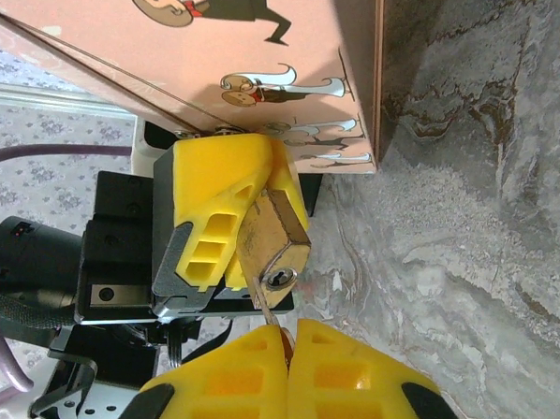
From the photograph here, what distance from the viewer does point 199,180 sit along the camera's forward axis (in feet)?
0.400

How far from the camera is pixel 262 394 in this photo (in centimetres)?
6.1

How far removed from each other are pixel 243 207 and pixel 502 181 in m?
0.106

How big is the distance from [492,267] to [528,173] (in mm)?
41

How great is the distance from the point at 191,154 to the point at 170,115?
1.9 centimetres

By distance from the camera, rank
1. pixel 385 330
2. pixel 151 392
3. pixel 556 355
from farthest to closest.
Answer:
pixel 385 330 > pixel 556 355 > pixel 151 392

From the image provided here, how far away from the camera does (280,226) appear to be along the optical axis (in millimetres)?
108

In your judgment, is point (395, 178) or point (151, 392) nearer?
point (151, 392)

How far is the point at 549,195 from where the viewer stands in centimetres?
12.6

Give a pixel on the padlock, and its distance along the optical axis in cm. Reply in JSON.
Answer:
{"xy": [275, 247], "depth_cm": 10.7}

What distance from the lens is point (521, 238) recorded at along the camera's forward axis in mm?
136

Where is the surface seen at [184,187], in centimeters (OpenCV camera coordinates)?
(-3.2, -0.7, 12.3)

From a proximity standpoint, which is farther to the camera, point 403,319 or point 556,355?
point 403,319

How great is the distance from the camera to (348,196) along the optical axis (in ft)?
1.003

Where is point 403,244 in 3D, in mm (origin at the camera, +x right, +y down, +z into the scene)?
(74, 21, 218)

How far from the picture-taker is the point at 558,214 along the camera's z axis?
12.2 centimetres

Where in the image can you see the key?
(266, 308)

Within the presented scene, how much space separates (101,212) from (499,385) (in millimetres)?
183

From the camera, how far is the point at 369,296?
0.841ft
